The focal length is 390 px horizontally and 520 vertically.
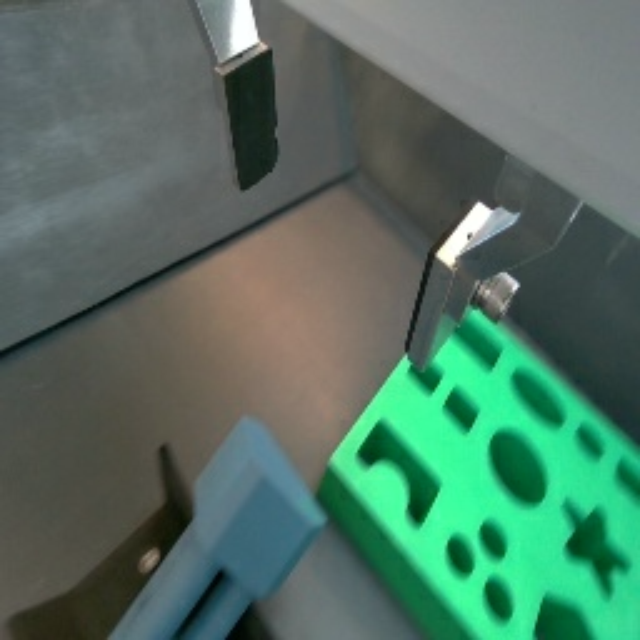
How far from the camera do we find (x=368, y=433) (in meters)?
0.32

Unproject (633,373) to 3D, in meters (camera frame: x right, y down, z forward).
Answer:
(0.357, 0.045, 0.429)

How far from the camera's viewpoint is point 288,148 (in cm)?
51.6

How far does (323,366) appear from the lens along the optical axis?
15.87 inches

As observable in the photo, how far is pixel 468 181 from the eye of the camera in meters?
0.50

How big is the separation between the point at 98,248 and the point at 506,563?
40.5cm

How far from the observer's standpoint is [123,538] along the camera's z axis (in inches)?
11.19

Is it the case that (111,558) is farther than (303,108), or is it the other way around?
(303,108)

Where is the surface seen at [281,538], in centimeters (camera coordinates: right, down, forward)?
(-1.6, 8.4, 19.9)

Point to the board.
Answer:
(498,463)

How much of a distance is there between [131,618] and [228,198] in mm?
340

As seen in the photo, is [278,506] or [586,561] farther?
[586,561]

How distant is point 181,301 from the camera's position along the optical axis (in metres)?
0.40

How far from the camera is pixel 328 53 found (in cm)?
56.4

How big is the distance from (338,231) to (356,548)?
0.30m

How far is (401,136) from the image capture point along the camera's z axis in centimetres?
54.5

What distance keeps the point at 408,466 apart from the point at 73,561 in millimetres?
256

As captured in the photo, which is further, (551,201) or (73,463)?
(73,463)
